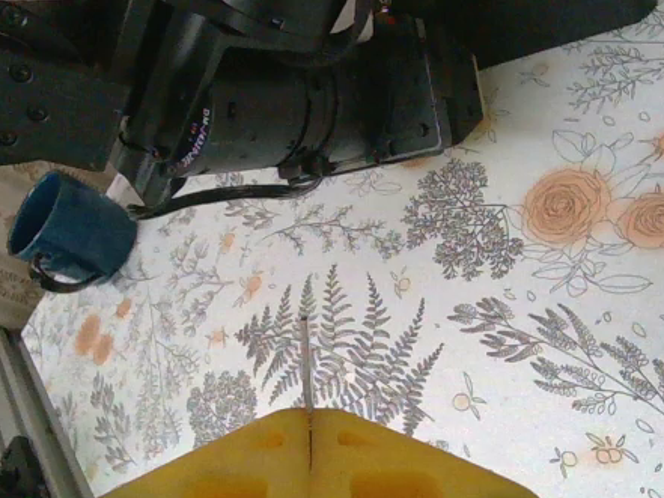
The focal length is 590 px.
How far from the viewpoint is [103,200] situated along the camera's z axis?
0.54 metres

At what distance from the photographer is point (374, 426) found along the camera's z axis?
0.277 feet

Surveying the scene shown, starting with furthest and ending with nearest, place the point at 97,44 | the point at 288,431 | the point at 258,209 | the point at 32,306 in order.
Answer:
the point at 32,306 → the point at 258,209 → the point at 97,44 → the point at 288,431

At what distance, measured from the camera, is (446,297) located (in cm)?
30.6

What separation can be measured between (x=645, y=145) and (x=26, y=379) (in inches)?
22.77

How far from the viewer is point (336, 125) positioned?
0.807 feet

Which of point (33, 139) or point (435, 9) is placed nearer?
point (33, 139)

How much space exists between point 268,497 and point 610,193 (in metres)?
0.25

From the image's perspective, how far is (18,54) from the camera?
6.08 inches

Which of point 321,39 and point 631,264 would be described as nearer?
point 321,39

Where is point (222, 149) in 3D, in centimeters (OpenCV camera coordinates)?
(-3.9, -3.5, 20.4)

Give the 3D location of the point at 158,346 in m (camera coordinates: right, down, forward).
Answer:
(-0.134, 0.076, 0.453)

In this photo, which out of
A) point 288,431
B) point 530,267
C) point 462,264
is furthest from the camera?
point 462,264

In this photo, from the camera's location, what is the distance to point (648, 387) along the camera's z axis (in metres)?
0.23

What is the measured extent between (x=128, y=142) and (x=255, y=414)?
0.21 m

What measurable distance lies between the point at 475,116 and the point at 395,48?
0.07 metres

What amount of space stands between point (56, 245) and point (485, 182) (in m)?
0.37

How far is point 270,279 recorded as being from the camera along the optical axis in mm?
402

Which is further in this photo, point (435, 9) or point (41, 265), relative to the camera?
point (41, 265)

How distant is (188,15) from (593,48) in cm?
22.9

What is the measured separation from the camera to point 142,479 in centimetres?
7.2

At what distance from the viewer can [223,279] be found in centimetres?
43.6

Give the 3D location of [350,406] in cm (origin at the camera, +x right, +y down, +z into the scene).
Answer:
(0.9, 8.3, 31.6)
